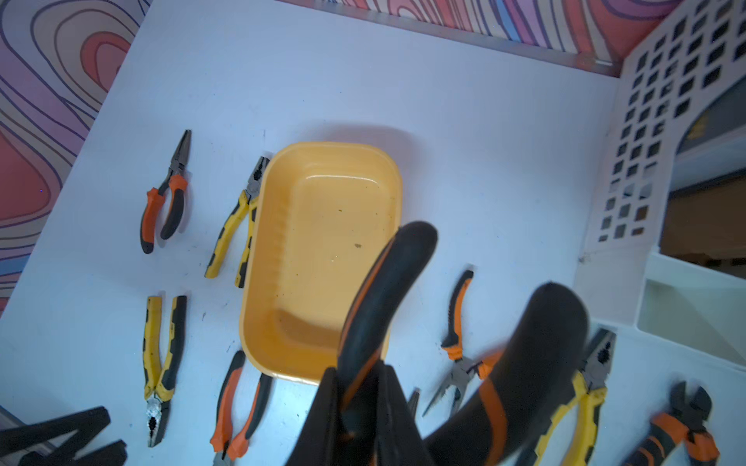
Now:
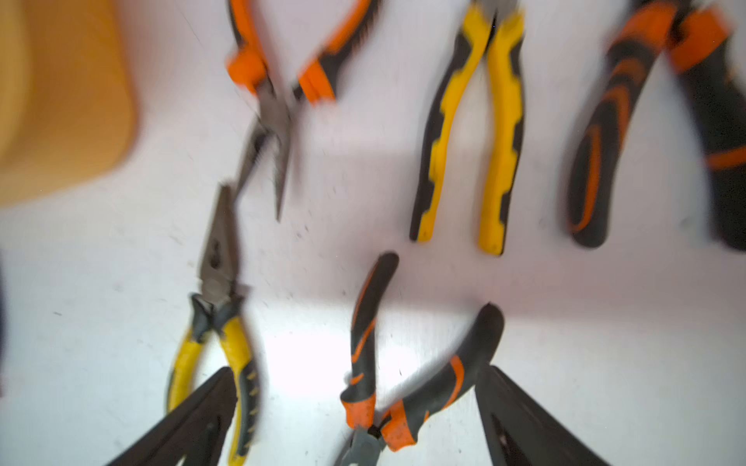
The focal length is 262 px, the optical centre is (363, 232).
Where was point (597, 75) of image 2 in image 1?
[638, 434]
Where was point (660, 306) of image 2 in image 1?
out of view
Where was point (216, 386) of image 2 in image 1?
on the gripper
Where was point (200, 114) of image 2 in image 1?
[412, 350]
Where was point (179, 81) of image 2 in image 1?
[407, 328]
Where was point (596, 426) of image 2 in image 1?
out of view
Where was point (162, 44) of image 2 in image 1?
[404, 305]
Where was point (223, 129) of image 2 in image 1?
[422, 364]
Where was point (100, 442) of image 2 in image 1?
out of view
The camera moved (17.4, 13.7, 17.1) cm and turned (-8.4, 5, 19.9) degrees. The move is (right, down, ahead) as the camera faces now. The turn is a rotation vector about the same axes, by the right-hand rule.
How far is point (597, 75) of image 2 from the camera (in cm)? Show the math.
Match in image 1: (638, 434)
Lens distortion: small, but non-square pixels can throw off triangulation
Depth ≈ 15.5 cm
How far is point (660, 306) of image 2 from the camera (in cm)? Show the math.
Match in image 1: out of view, so can't triangulate
Depth ≈ 15.4 cm
